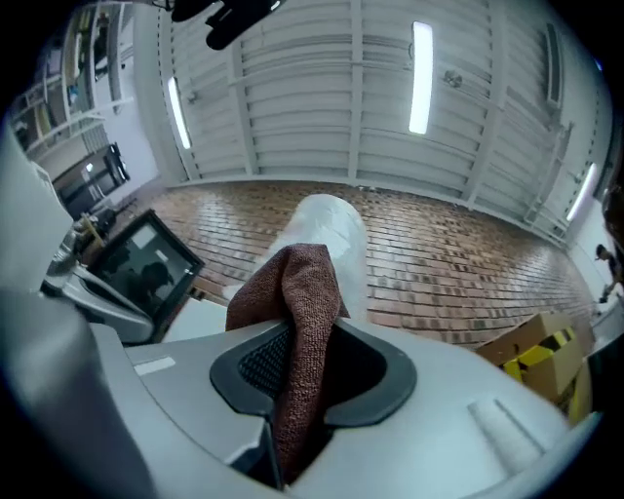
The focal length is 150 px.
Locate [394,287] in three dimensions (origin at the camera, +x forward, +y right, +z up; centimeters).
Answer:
(64.0, 38.4, -20.0)

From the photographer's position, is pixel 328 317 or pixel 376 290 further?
pixel 376 290

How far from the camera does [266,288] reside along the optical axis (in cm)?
10.6

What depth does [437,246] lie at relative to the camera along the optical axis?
0.823 meters

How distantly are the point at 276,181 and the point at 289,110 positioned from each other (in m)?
1.013

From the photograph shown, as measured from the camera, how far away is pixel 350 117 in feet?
4.668

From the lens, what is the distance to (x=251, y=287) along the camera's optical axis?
107mm

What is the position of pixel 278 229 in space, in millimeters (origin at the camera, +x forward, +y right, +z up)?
(985, -243, 108)

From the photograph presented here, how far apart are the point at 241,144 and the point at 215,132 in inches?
27.33

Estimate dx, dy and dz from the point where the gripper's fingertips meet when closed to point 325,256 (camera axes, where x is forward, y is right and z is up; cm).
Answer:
(1.1, 1.6, 4.4)

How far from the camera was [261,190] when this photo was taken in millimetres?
1516

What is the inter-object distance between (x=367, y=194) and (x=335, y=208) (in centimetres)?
113.6

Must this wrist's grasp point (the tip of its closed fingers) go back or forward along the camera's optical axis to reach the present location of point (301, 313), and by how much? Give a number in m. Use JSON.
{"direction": "back", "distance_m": 0.021}

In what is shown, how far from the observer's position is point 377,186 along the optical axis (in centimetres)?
152.7

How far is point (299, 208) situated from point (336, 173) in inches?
68.87

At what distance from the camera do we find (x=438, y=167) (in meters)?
1.430

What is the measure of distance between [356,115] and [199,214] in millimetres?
2003

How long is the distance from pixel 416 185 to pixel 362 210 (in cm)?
124.1

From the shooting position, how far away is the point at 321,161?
189.2 centimetres

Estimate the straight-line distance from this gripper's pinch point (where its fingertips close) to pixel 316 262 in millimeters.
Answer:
41

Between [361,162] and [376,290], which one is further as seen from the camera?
[361,162]

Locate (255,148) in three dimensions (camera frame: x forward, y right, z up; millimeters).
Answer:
(1973, -907, 1512)

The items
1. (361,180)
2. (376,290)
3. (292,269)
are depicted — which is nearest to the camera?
(292,269)

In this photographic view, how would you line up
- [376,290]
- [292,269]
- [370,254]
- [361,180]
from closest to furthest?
[292,269] < [376,290] < [370,254] < [361,180]

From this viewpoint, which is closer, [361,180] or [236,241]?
[236,241]

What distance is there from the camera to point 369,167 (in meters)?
1.738

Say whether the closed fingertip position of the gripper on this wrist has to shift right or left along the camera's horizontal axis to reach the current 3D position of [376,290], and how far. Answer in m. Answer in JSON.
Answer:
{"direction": "right", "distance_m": 0.296}
